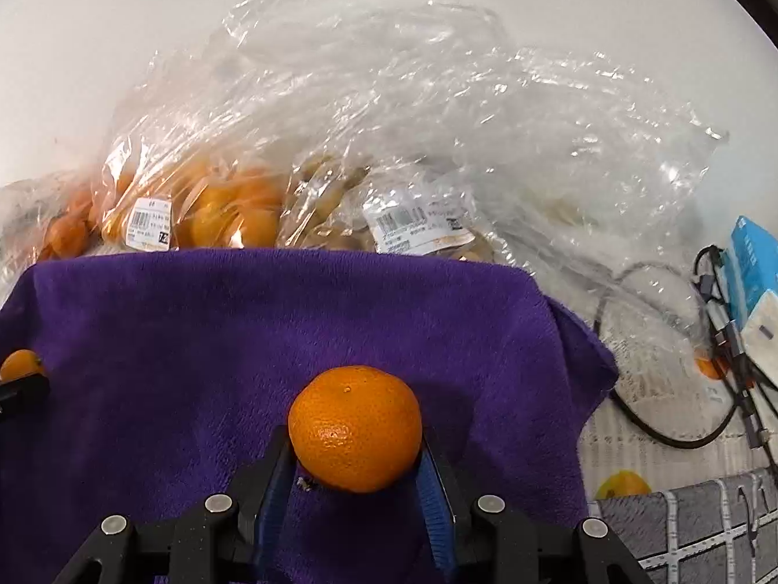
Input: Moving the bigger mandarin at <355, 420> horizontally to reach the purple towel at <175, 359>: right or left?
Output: Left
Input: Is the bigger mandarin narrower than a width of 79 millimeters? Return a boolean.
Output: True
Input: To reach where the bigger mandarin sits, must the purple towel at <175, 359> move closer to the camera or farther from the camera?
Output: Closer
